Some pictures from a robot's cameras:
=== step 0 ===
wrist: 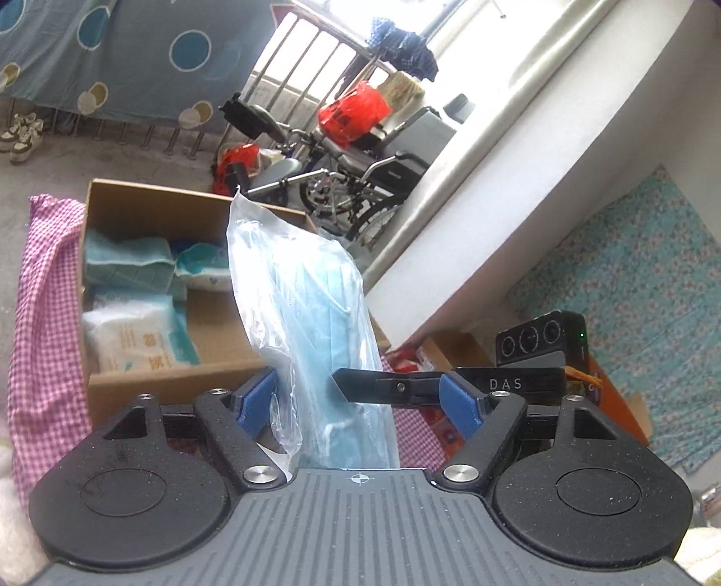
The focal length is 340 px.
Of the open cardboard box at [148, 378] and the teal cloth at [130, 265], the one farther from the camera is the teal cloth.
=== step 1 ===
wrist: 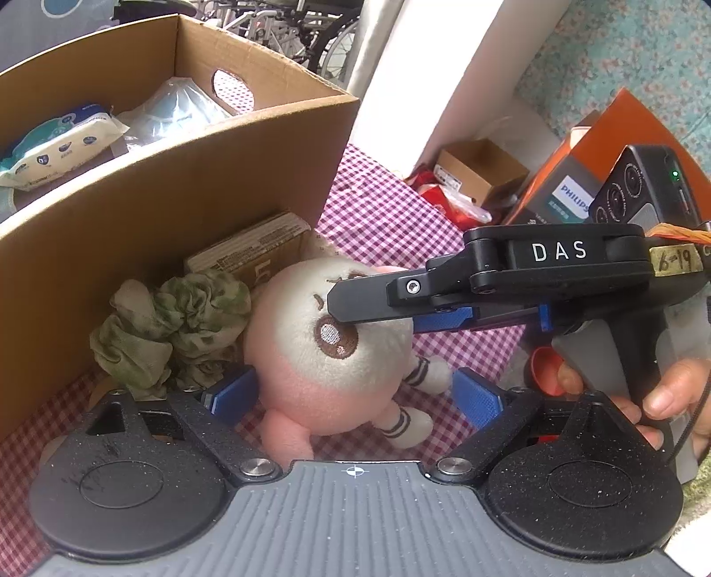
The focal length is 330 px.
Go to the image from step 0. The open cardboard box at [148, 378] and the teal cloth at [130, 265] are 0.190 m apart.
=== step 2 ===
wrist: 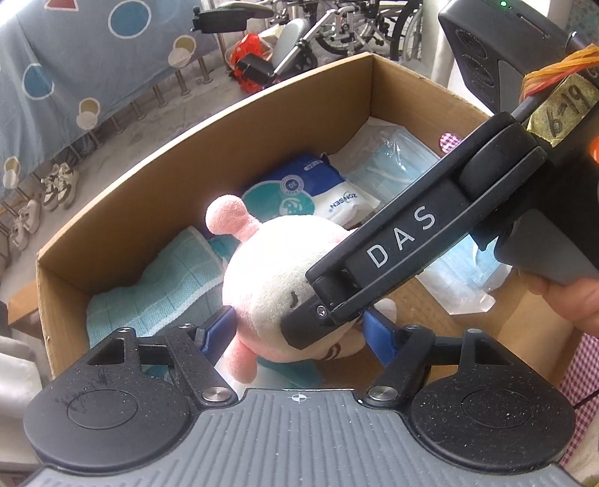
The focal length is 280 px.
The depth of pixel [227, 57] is 1.242 m.
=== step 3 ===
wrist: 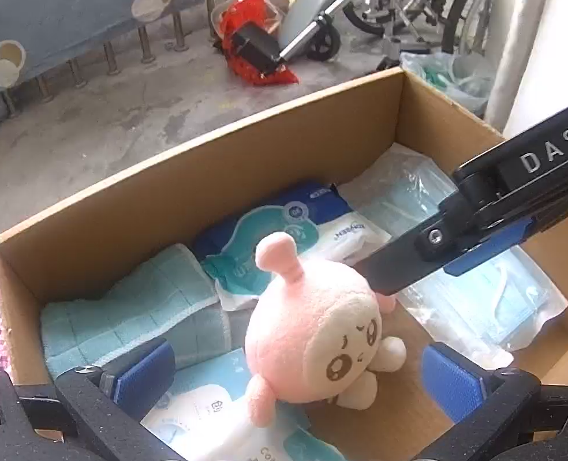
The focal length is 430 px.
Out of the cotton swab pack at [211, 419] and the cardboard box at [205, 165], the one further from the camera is the cardboard box.
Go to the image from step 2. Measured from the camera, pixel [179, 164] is 0.188 m away.
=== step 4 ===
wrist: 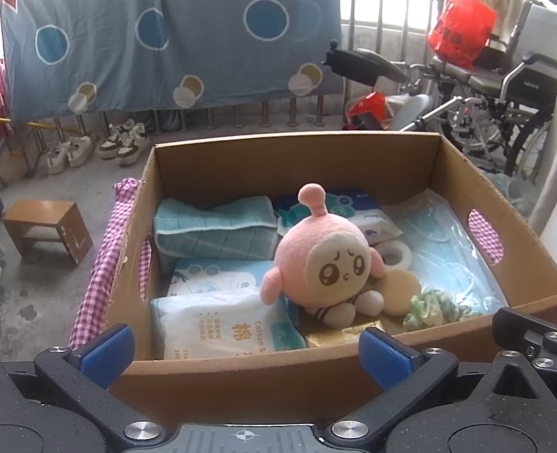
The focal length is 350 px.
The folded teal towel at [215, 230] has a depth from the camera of 0.345 m.
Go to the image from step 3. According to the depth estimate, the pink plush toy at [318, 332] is 0.228 m from the camera.
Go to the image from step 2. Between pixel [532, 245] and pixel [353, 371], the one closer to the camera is pixel [532, 245].
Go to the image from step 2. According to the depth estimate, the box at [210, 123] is 0.182 m from the camera.
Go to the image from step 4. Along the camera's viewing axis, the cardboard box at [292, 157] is 0.397 m out.
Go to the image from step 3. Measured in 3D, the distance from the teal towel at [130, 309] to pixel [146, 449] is 0.226 m.
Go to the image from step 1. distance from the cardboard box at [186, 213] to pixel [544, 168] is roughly 0.894 m
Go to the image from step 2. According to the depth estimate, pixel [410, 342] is 0.085 m from the camera.
